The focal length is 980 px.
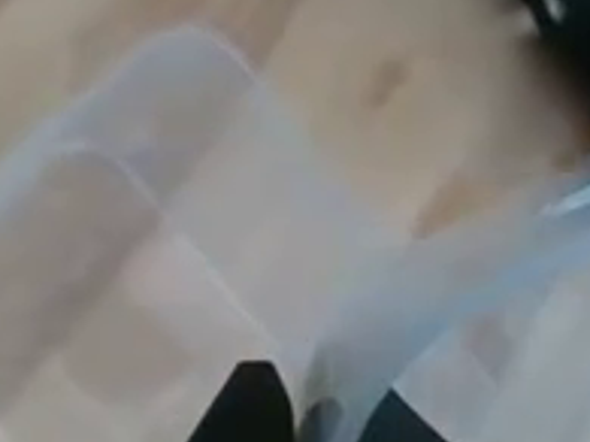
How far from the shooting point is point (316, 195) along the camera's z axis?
0.42 meters

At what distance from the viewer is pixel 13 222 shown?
1.098 ft

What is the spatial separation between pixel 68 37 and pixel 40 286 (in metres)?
0.10

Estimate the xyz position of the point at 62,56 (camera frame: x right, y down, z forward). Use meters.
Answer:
(-0.088, -0.062, 0.360)

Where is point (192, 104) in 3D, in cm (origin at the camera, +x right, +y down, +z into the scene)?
(-4.3, -4.7, 39.3)

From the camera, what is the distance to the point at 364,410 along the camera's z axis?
0.09 metres

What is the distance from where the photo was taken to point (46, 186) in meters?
0.35

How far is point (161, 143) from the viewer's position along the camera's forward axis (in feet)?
1.25

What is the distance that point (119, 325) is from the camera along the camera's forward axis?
0.35 meters

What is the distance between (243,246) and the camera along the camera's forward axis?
1.296 feet

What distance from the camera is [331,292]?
0.42 m

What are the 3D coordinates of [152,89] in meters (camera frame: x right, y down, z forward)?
(-0.057, -0.052, 0.382)

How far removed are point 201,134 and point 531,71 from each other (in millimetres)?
221

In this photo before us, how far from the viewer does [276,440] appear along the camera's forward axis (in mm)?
85
